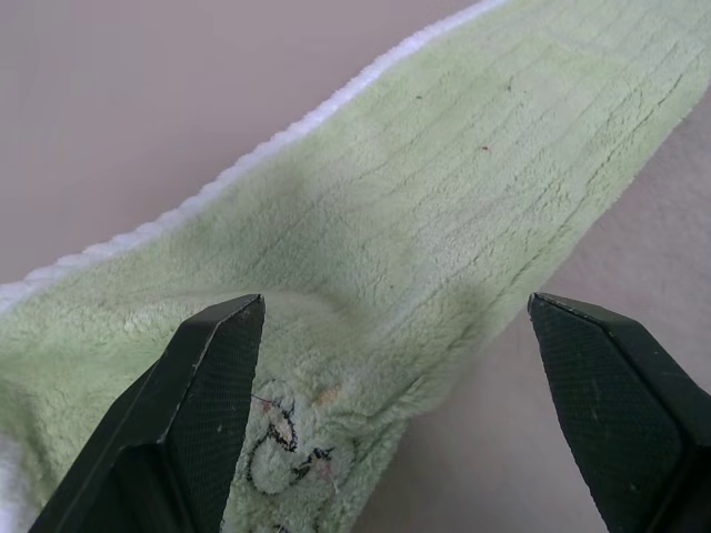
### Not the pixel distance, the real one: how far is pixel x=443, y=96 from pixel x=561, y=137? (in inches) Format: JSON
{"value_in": 2.0}

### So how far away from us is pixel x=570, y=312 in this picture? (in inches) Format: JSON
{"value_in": 3.4}

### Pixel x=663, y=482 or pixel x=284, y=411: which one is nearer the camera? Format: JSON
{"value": "pixel x=663, y=482"}

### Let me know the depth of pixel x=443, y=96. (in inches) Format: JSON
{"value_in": 7.2}

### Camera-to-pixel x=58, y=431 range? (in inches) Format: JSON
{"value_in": 4.1}

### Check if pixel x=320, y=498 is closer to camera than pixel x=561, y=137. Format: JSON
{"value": true}

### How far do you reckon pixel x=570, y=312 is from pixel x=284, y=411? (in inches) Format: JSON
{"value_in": 2.6}

